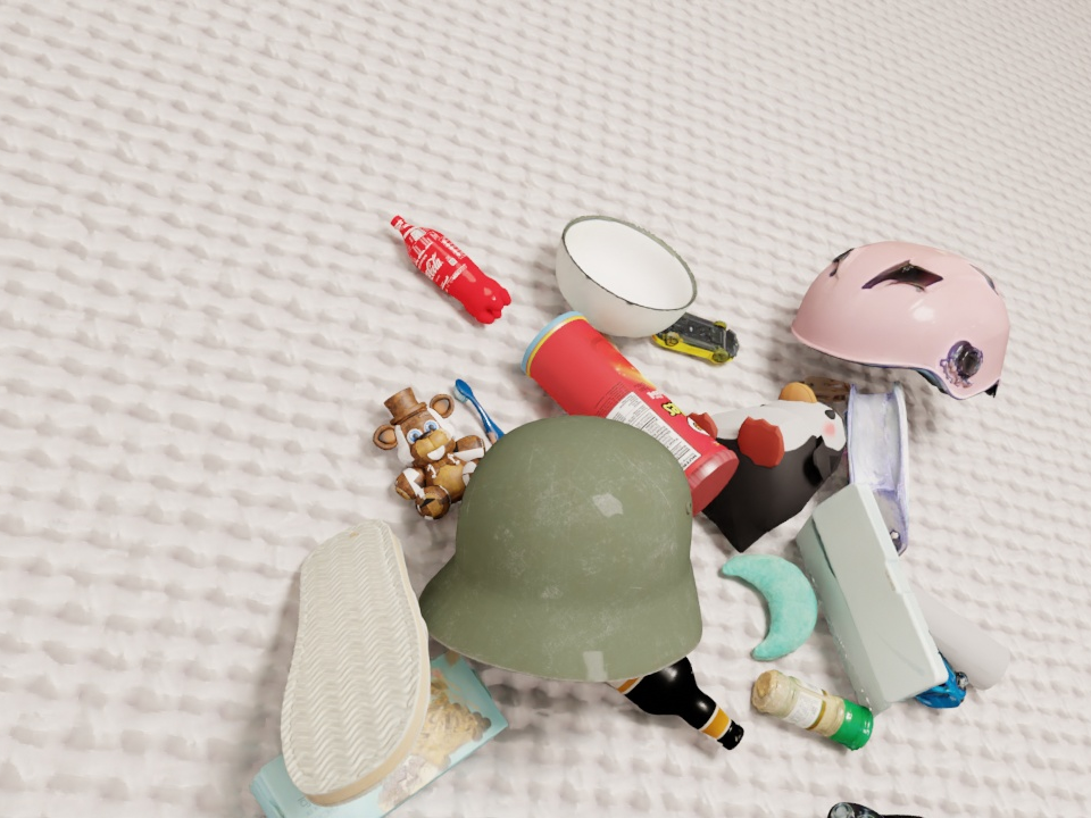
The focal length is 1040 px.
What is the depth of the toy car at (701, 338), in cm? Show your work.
Opposite edges: (657, 333), (734, 356)
Real span ≈ 8.9 cm
Span in pixels = sqrt((734 - 657)^2 + (356 - 333)^2) = 80 px
Depth = focal length * real span / span in pixels = 1040 * 8.9 / 80 = 115.7 cm
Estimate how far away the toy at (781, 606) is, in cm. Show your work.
Opposite edges: (738, 553), (778, 659)
Real span ≈ 10.9 cm
Span in pixels = sqrt((778 - 738)^2 + (659 - 553)^2) = 113 px
Depth = focal length * real span / span in pixels = 1040 * 10.9 / 113 = 100.3 cm
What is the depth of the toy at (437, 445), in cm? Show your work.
Opposite edges: (385, 401), (462, 496)
Real span ≈ 10.6 cm
Span in pixels = sqrt((462 - 385)^2 + (496 - 401)^2) = 122 px
Depth = focal length * real span / span in pixels = 1040 * 10.6 / 122 = 90.4 cm
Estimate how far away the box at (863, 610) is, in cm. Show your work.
Opposite edges: (825, 499), (907, 699)
Real span ≈ 20.5 cm
Span in pixels = sqrt((907 - 825)^2 + (699 - 499)^2) = 216 px
Depth = focal length * real span / span in pixels = 1040 * 20.5 / 216 = 98.7 cm
